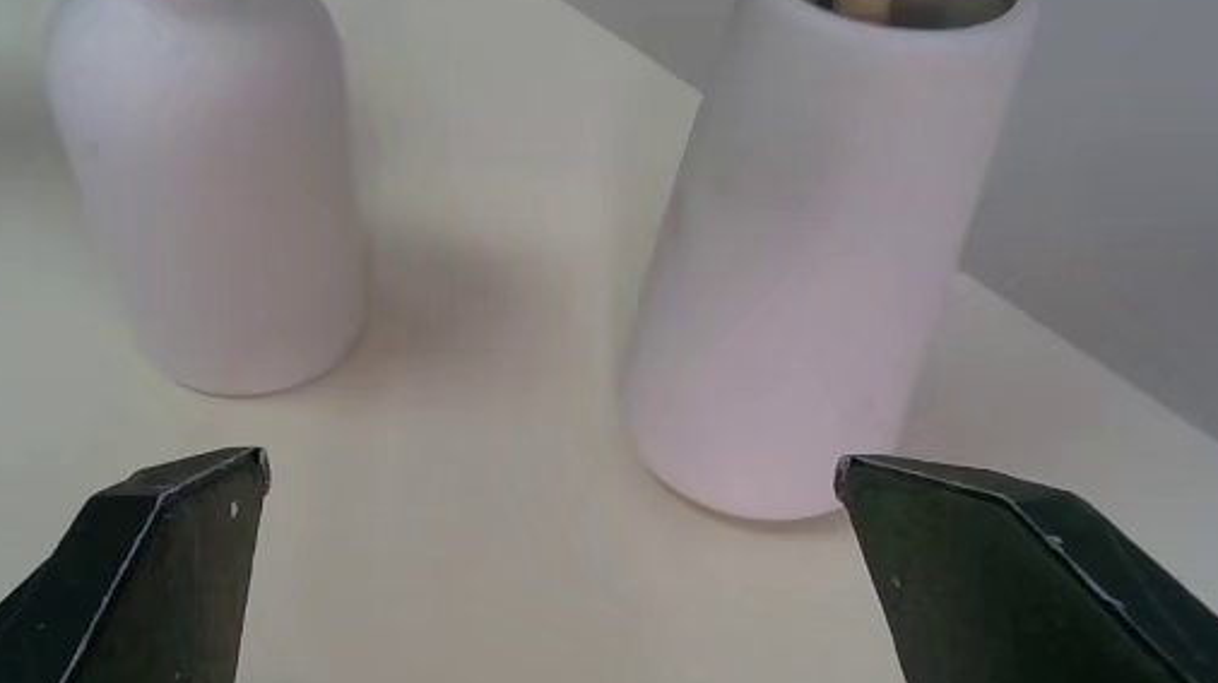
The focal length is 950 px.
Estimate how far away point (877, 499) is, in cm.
9.5
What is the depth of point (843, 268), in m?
0.214
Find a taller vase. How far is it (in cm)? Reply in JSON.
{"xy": [191, 68], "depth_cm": 22.2}
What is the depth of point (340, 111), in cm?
25.8
